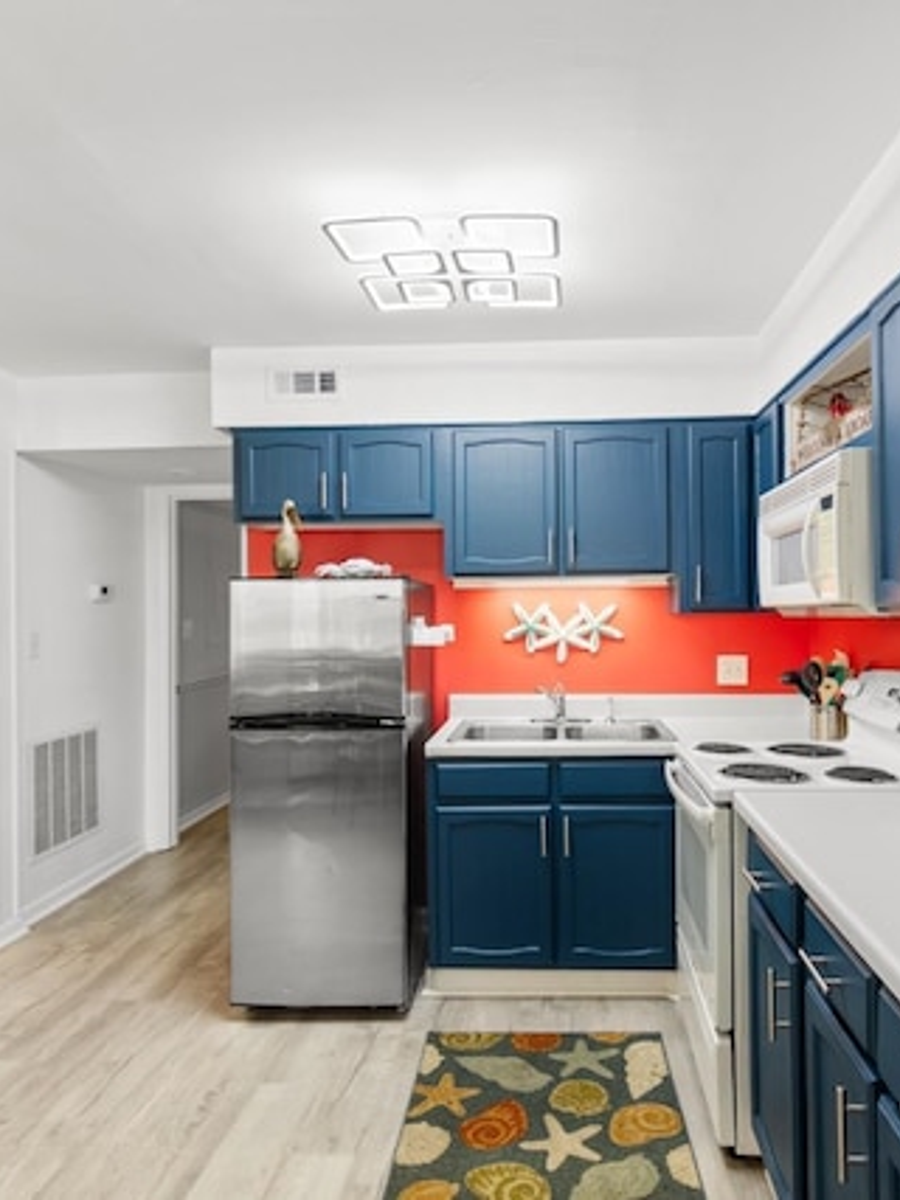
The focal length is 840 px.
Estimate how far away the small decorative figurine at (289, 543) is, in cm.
317.6
